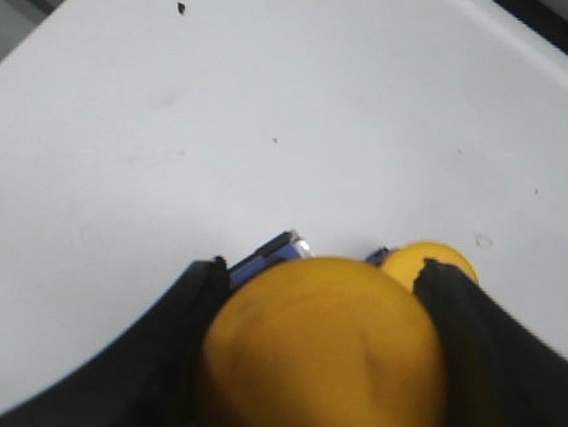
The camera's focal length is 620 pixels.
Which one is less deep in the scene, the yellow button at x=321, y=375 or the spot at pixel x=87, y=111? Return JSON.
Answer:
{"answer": "yellow button at x=321, y=375"}
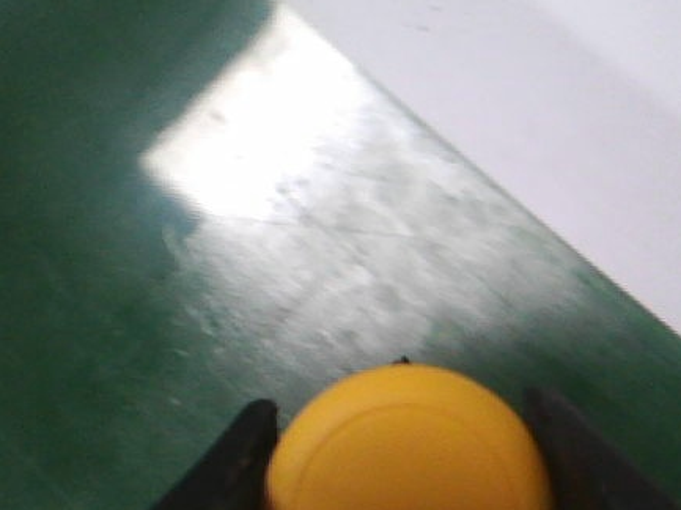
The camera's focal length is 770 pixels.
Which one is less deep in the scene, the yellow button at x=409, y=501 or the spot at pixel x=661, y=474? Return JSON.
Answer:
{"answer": "yellow button at x=409, y=501"}
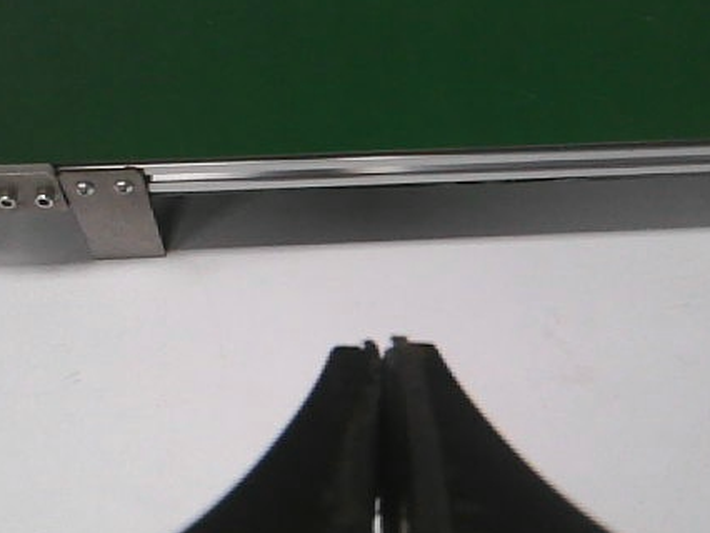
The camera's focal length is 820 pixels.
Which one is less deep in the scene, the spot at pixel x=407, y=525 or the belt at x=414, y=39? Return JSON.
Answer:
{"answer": "spot at pixel x=407, y=525"}
